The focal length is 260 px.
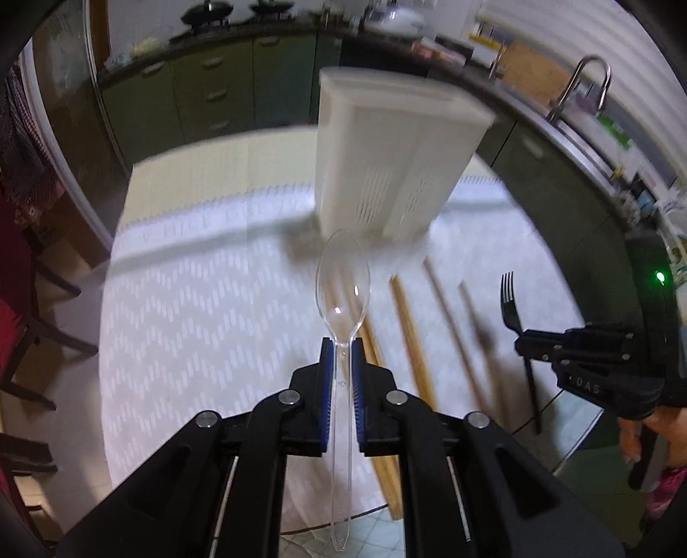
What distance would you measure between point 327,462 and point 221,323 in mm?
149

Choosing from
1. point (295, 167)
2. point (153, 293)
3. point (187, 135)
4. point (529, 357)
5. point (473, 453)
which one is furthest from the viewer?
point (187, 135)

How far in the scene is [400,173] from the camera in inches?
8.15

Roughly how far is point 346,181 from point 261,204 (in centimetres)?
13.0

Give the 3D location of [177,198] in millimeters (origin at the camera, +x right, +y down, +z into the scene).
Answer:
(-213, -109, 285)

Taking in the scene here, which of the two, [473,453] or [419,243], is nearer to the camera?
[473,453]

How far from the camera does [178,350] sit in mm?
198

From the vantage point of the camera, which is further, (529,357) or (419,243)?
(419,243)

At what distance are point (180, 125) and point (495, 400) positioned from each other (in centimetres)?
179.3

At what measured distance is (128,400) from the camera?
16.4 centimetres

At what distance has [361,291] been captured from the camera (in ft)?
0.440

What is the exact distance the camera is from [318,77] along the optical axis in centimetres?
128.9

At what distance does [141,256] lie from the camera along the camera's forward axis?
238 millimetres

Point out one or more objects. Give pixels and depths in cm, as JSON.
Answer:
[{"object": "spoon", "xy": [342, 279], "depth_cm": 13.4}, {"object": "holder", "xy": [387, 163], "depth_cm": 19.5}]

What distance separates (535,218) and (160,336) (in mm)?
977

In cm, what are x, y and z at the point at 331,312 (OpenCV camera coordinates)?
(-0.4, 1.5, 12.9)

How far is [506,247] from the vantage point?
1.027ft

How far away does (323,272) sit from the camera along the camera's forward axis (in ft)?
0.445
